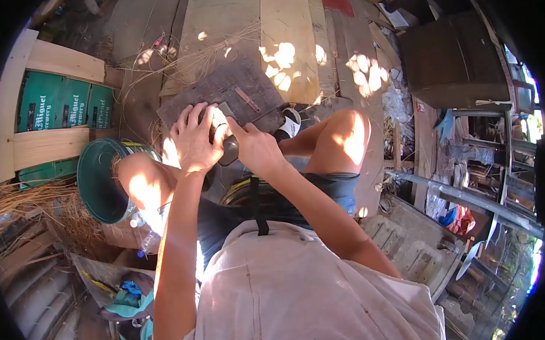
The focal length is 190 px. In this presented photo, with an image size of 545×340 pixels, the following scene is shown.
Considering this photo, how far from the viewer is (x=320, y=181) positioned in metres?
0.419

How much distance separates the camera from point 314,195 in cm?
33.2

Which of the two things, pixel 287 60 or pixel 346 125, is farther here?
pixel 287 60

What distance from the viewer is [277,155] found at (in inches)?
13.78

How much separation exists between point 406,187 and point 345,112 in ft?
4.062

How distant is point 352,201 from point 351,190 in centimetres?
3.4

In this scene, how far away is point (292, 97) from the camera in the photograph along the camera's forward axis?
805 mm

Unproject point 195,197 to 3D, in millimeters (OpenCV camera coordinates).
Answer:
(-146, 50, 329)

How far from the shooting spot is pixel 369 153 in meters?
0.932

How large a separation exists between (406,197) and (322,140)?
1257mm

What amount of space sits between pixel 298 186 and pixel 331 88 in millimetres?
715

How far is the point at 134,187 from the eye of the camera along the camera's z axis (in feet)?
1.032

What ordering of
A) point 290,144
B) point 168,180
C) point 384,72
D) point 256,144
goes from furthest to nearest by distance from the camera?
point 384,72
point 290,144
point 168,180
point 256,144

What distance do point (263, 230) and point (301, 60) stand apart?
0.800m

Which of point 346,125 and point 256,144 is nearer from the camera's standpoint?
point 256,144

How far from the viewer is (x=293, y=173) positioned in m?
0.345

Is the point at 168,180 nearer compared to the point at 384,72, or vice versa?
the point at 168,180

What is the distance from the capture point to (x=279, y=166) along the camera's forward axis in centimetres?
34.5

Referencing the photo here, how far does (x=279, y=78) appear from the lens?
77.8 cm

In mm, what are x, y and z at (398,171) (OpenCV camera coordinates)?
(898, -5, 1113)

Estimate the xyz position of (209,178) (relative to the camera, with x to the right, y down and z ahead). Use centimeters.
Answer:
(-27.5, 3.6, 78.8)

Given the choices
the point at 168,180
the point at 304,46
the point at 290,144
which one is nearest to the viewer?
the point at 168,180

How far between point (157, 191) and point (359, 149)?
17.85 inches
